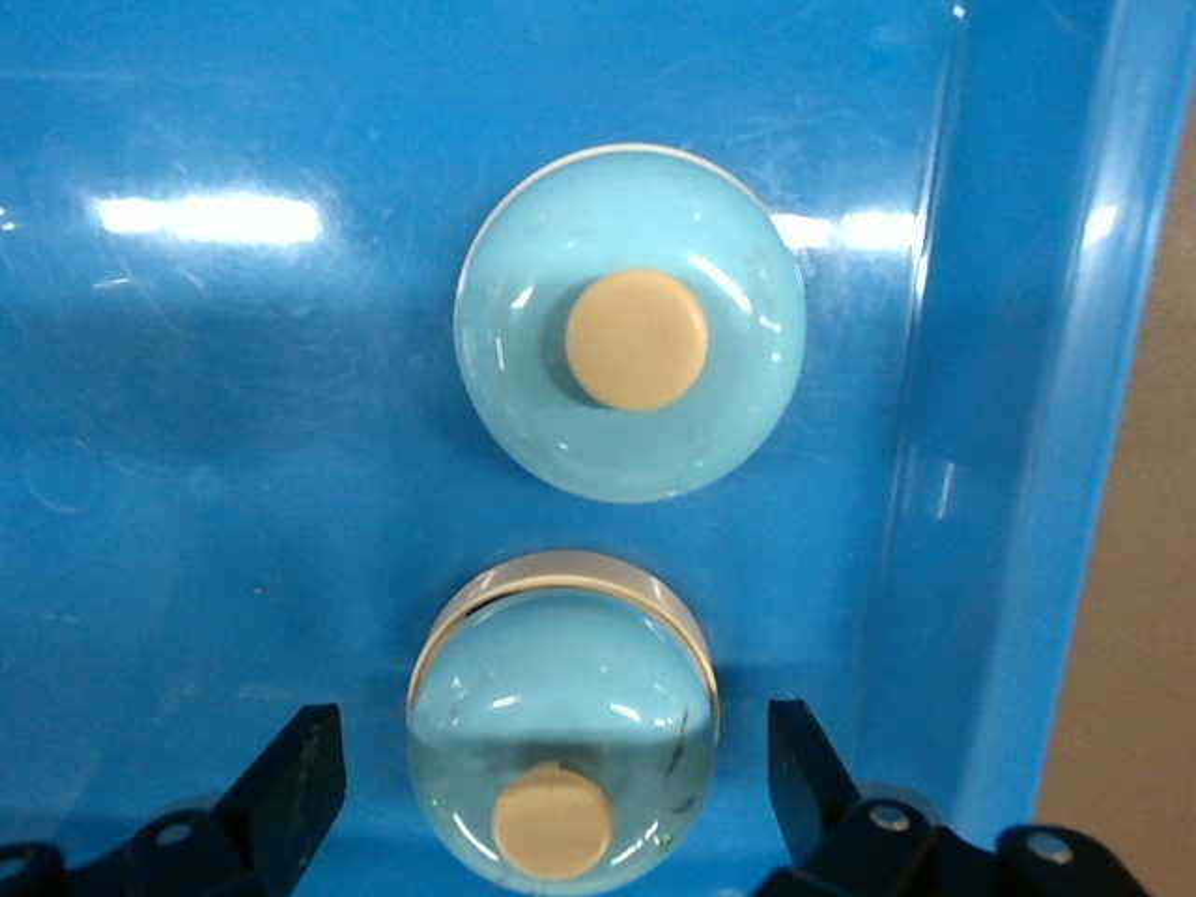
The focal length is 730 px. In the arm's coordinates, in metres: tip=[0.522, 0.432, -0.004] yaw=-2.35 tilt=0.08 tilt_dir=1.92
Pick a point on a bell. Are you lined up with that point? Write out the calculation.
Bell: at (561, 699)
Where the gripper would land: (554, 714)
Gap right in the image ≈ 0.004 m
Gap up in the image ≈ 0.025 m
Image right, in the arm's axes = (cos(yaw), sin(yaw)) = (cos(-2.35), sin(-2.35)) = (-0.703, -0.711)
Image up, in the arm's axes = (-sin(yaw), cos(yaw)) = (0.711, -0.703)
Move = gap right × image right + gap up × image up = 0.004 × (-0.703, -0.711) + 0.025 × (0.711, -0.703) = (0.015, -0.020) m
Target = tip + move = (0.522, 0.432) + (0.015, -0.020) = (0.537, 0.412) m
Length of the move = √(0.015² + (-0.020)²) = 0.025 m
Lined up (within 0.02 m)? 0.025 ≥ 0.02, so no
